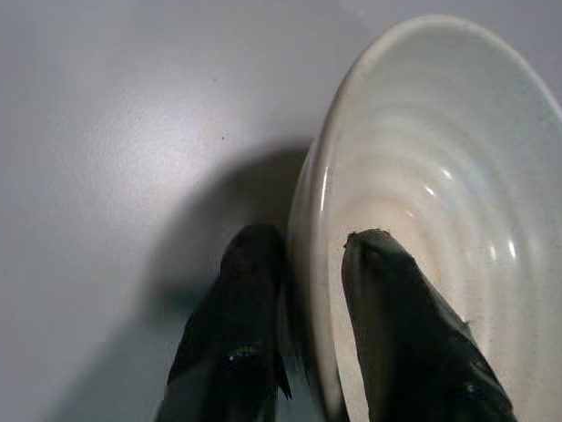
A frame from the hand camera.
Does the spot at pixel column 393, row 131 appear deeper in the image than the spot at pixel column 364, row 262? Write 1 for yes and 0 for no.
1
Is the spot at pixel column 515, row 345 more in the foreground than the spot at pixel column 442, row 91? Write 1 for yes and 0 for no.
0
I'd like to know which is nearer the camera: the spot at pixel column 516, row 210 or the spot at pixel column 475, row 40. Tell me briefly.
The spot at pixel column 475, row 40.
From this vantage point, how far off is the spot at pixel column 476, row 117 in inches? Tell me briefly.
Looks like 6.2 in.
